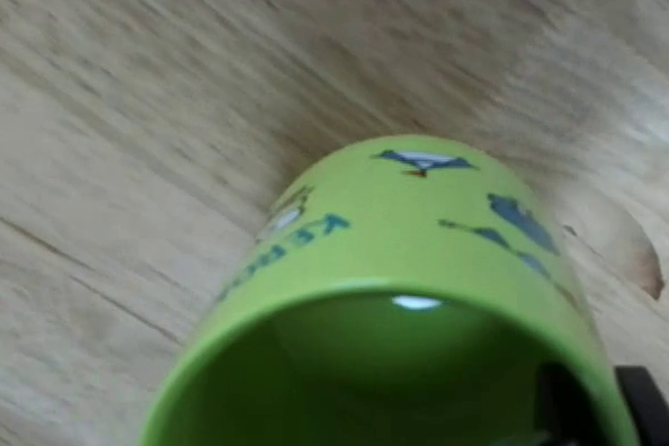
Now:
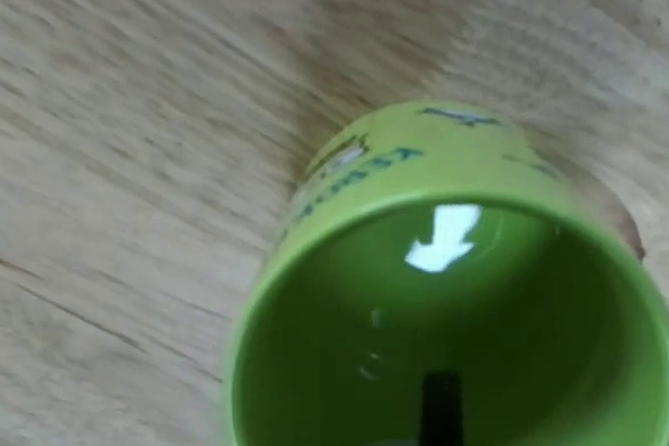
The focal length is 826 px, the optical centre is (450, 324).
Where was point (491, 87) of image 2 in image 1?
[537, 120]
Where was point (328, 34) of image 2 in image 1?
[391, 60]
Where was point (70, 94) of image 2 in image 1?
[143, 96]
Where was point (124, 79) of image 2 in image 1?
[195, 86]
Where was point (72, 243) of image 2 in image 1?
[127, 238]
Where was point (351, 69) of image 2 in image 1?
[410, 93]
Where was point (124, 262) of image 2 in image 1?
[174, 259]
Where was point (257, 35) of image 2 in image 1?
[325, 55]
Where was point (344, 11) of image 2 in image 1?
[408, 40]
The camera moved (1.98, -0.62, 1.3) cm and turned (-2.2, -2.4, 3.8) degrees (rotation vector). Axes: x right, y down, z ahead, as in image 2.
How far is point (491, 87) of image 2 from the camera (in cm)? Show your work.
Same point in image 1: (537, 120)
Lens distortion: small
Corrected for the turn = (537, 120) rotated by (2.2, 2.4, -3.8) degrees = (558, 78)
Shift in x = 558 - 491 = 67 px
Pixels from centre = 558 - 450 = 108 px
Depth = (focal length * move right - pixels from centre * move ahead) / shift = (826 * 1.98 - 108 * 1.3) / 67 = (1635.48 - 140.4) / 67 = 1495.08 / 67 = 22.3 cm
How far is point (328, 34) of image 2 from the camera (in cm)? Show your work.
Same point in image 1: (391, 60)
Lens distortion: small
Corrected for the turn = (391, 60) rotated by (2.2, 2.4, -3.8) degrees = (407, 29)
Shift in x = 407 - 328 = 79 px
Pixels from centre = 407 - 450 = -43 px
Depth = (focal length * move right - pixels from centre * move ahead) / shift = (826 * 1.98 - (-43) * 1.3) / 79 = (1635.48 - (-55.9)) / 79 = 1691.38 / 79 = 21.4 cm
